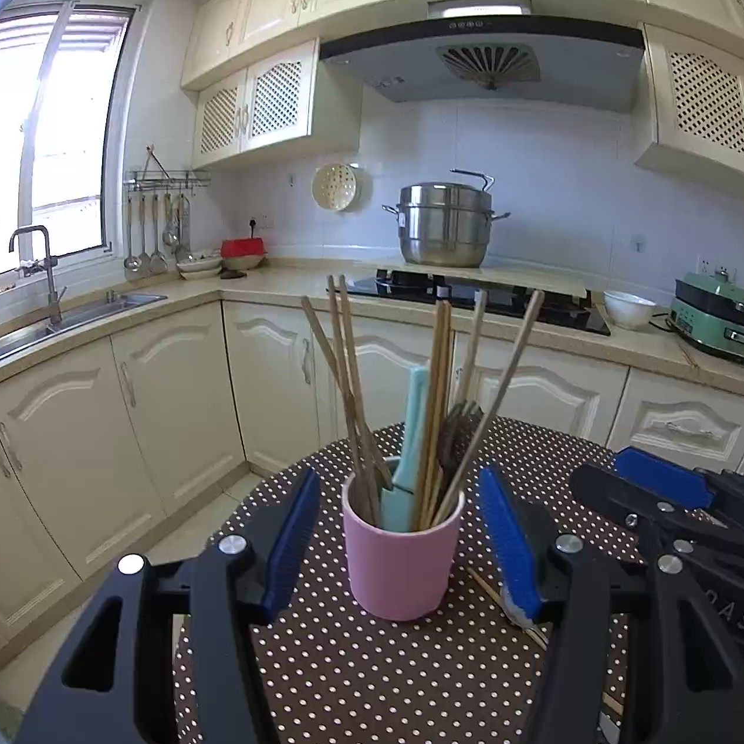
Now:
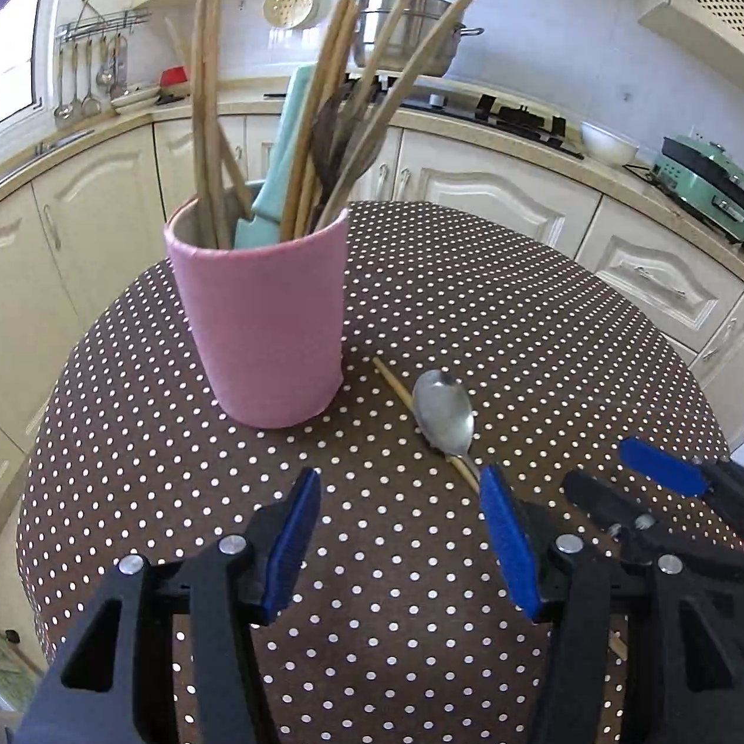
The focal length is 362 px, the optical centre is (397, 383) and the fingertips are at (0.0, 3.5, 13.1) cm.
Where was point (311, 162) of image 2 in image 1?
[433, 455]
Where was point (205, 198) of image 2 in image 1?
[360, 475]
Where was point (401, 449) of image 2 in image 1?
[492, 628]
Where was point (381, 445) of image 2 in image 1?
[479, 627]
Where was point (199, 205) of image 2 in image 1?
[356, 479]
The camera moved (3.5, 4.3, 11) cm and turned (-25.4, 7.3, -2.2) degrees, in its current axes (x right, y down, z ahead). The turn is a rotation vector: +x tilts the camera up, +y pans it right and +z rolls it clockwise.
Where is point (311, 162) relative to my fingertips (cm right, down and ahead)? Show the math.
In image 1: (433, 455)
Lens distortion: too large to triangulate
Estimated depth ≈ 12.6 cm
Right of the camera ≈ -3.6 cm
Down from the camera ≈ -9.1 cm
Offset = (right, down, depth) - fingertips = (-3.6, -9.1, 12.6) - (0.0, 3.5, 13.1) = (-3.6, -12.6, -0.5) cm
Between the fingers? no
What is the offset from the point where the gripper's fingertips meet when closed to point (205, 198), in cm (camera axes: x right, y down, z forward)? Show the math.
In image 1: (360, 475)
Lens distortion: too large to triangulate
Estimated depth ≈ 13.0 cm
Right of the camera ≈ -8.7 cm
Down from the camera ≈ -8.3 cm
Offset = (right, down, depth) - fingertips = (-8.7, -8.3, 13.0) - (0.0, 3.5, 13.1) = (-8.7, -11.8, -0.1) cm
Between the fingers? no
